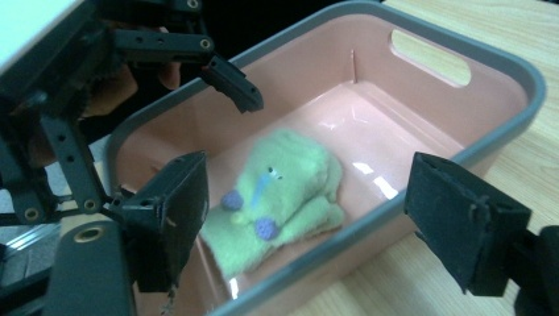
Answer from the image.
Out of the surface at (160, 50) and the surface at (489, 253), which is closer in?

Pretty sure it's the surface at (489, 253).

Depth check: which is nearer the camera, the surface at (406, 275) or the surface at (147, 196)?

The nearer one is the surface at (147, 196).

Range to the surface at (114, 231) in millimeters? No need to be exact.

68 mm or so.

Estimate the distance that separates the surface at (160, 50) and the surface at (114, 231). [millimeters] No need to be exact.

~113 mm

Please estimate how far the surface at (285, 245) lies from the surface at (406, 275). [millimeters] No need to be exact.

Estimated: 88 mm.

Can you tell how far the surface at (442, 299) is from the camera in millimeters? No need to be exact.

It's about 182 mm away.

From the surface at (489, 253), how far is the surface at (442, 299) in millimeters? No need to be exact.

Somewhere around 148 mm.

